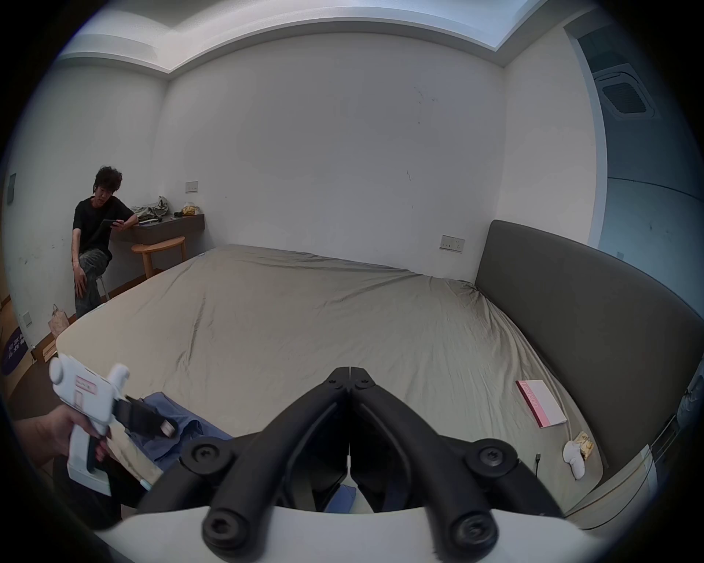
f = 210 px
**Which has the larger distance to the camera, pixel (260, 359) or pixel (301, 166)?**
pixel (301, 166)

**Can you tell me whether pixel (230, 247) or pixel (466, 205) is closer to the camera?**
pixel (466, 205)

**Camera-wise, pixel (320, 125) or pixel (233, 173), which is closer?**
pixel (320, 125)

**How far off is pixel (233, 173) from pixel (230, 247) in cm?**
approximately 59 centimetres

